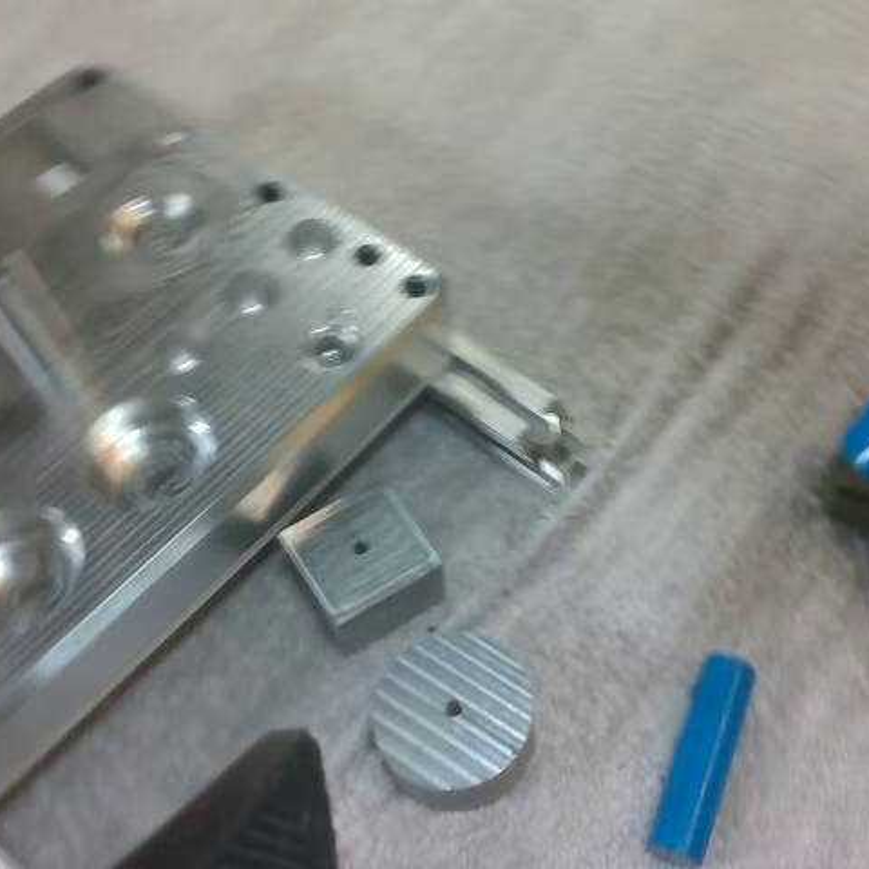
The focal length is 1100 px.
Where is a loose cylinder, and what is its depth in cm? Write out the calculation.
Position in the image: (703, 750)
Edges: (674, 749), (730, 766)
Span in the image = sqrt((730 - 674)**2 + (766 - 749)**2) = 59 px
True span ~ 1.8 cm
Depth = focal length * true span / span in the image = 1100 * 1.8 / 59 = 33.6 cm
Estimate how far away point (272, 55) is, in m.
0.519
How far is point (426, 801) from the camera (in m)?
0.341
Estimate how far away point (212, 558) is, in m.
0.349
